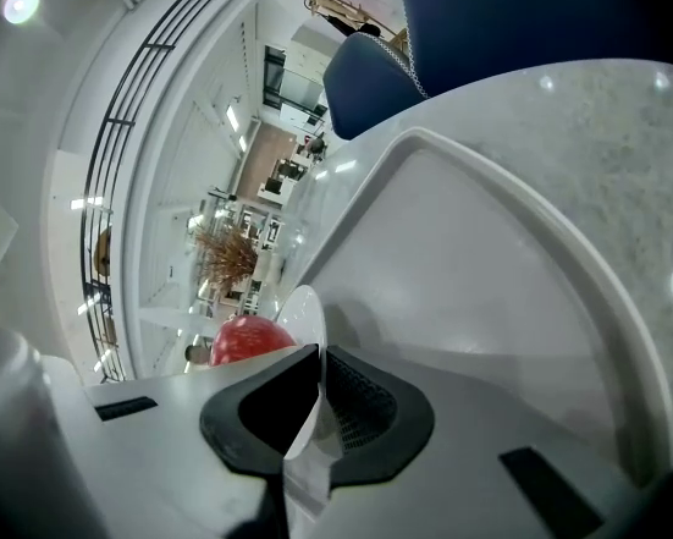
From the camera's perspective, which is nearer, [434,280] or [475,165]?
[475,165]

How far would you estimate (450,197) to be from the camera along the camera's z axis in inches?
3.79

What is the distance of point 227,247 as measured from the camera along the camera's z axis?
43.9cm

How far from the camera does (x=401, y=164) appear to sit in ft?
0.442

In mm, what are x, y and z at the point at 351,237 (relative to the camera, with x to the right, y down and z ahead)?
(15, -32, 186)

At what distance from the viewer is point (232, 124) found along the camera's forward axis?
3.027 meters

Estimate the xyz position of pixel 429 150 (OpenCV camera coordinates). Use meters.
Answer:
(0.068, -0.083, 0.110)

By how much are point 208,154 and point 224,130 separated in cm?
68.0

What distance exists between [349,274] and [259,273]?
0.391 m

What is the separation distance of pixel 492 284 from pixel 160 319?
3.429 m

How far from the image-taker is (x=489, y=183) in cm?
7.1

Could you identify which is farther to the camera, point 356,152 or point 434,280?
point 356,152

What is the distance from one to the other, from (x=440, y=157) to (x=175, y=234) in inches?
170.62

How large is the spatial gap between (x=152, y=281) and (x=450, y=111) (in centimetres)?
401.9

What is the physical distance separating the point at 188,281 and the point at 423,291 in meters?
2.865

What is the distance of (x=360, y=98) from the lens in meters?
0.401

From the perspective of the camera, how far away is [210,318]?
2.461m

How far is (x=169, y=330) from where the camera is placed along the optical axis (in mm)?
3492

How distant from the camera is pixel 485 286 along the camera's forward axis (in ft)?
0.242

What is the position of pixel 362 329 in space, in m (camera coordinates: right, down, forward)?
(0.021, 0.048, 0.146)

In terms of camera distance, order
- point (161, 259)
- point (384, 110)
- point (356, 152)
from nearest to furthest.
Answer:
point (356, 152) < point (384, 110) < point (161, 259)

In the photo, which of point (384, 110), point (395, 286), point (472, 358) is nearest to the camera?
point (472, 358)

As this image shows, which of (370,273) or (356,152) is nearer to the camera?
(370,273)
